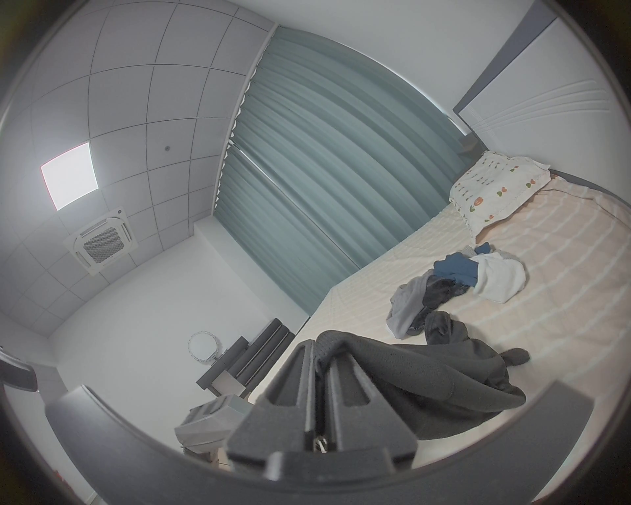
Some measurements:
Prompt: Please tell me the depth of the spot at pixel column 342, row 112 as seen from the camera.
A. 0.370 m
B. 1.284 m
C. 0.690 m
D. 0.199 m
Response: B

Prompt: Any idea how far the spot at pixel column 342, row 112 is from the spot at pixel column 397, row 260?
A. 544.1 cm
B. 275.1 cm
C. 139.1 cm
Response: C

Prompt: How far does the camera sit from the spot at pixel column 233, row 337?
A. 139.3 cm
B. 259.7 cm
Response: B

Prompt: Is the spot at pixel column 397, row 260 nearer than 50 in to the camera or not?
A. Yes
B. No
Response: A

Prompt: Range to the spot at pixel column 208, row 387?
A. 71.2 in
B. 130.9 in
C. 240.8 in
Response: A

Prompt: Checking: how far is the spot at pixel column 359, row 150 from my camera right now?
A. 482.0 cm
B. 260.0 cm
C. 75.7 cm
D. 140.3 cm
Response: D

